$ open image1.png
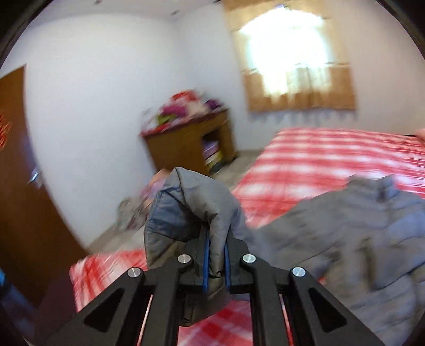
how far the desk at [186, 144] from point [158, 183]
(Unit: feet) 1.5 feet
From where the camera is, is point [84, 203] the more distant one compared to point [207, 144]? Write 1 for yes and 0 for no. 0
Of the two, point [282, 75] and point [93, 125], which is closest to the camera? Point [93, 125]
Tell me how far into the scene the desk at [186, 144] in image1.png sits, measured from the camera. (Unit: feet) 5.1 feet
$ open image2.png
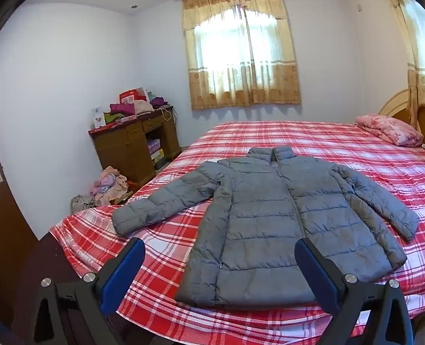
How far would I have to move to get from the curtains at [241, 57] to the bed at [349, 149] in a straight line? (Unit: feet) 6.1 feet
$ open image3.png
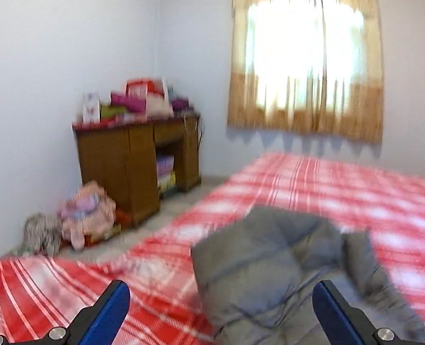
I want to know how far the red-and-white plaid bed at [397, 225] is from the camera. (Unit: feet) 1.7 feet
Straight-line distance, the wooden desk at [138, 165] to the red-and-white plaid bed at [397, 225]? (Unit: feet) 5.0 feet
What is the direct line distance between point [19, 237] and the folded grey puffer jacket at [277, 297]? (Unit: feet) 5.7 feet
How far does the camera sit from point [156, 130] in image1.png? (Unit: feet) 5.0 feet
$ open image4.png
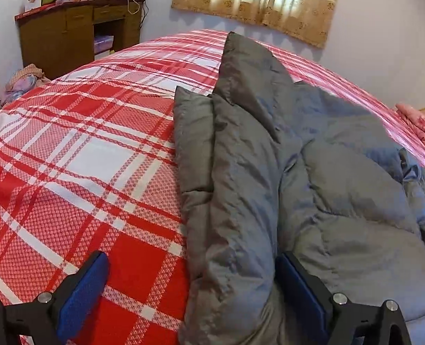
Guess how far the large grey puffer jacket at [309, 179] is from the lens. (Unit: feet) 0.5 feet
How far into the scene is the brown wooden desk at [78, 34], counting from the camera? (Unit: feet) 3.3 feet
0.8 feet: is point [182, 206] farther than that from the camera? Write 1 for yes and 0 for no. 0
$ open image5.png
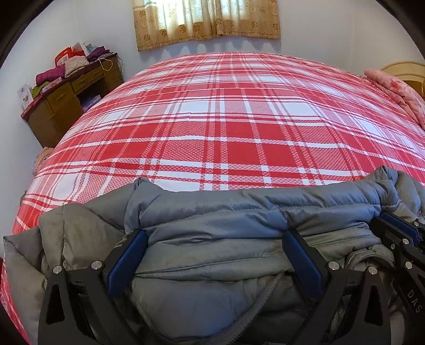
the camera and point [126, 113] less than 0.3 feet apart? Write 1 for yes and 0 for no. 0
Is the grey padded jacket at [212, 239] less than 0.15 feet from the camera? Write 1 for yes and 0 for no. 0
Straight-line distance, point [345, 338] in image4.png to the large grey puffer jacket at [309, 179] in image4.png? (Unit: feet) 0.4 feet
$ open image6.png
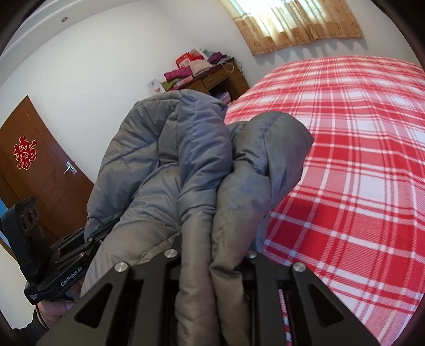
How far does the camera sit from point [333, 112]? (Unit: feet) 0.9 feet
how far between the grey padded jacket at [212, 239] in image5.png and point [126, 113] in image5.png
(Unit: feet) 0.9 feet
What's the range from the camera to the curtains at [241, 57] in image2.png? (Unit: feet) 6.6 feet
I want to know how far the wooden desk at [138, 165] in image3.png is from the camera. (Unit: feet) 5.4 feet
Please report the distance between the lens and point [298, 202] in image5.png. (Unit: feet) 0.3 feet
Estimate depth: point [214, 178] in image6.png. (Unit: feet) 0.3 feet
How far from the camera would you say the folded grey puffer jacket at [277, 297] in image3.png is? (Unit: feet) 0.8 feet
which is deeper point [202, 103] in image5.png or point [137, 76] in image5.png Point [137, 76] in image5.png
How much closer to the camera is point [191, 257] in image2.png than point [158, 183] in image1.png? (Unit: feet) 4.0 feet
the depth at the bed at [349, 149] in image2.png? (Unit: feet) 2.6 feet
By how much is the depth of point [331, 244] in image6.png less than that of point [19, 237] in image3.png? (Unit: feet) 3.7 feet
